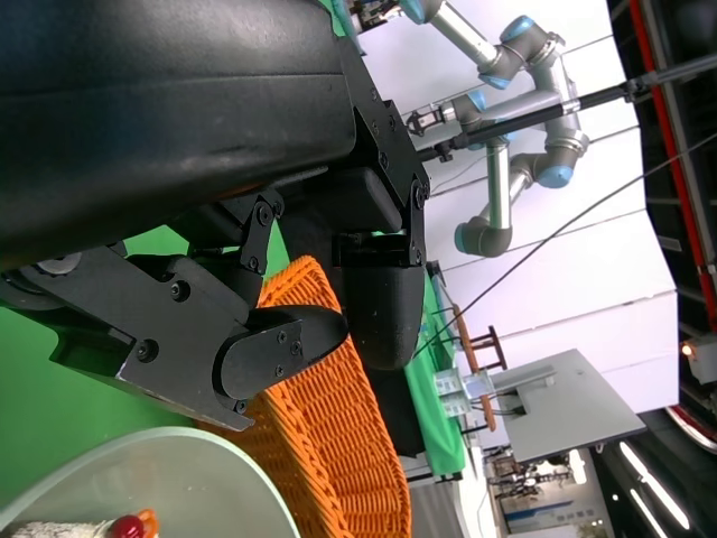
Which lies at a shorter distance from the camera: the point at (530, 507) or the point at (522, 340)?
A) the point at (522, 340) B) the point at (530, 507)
A)
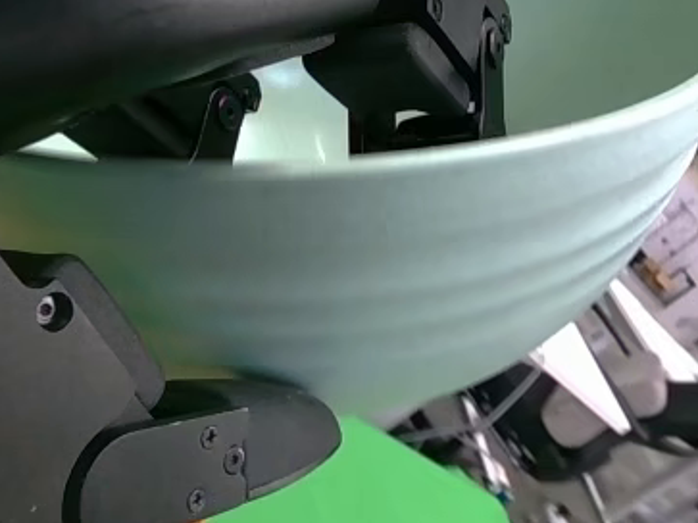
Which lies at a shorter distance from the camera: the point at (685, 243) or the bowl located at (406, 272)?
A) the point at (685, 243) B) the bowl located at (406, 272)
B)
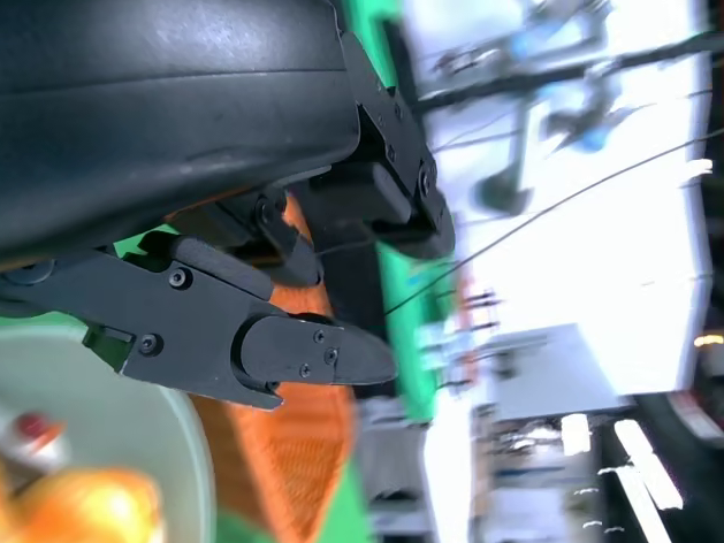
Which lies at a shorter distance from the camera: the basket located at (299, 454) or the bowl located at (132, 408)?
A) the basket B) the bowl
B)
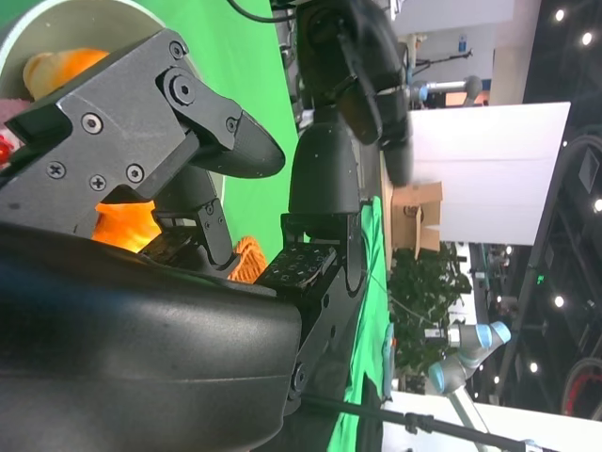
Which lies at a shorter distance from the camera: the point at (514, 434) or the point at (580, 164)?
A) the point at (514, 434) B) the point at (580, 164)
A)
